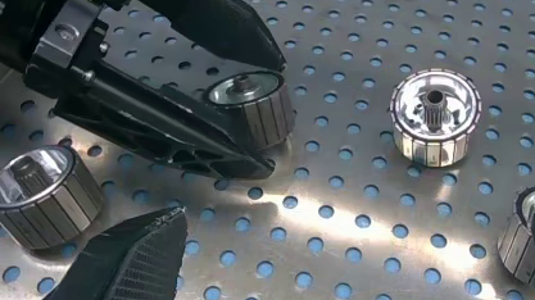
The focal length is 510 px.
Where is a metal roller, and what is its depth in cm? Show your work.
Location: (44, 196)
Edge pixels: (16, 158), (72, 238)
Apparent span = √((72 - 16)² + (238 - 158)²) = 98 px
Real span ≈ 3.7 cm
Depth = focal length × real span / apparent span = 510 × 3.7 / 98 = 19.3 cm
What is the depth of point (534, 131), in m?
0.24
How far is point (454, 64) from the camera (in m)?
0.26
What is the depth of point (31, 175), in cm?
18.9
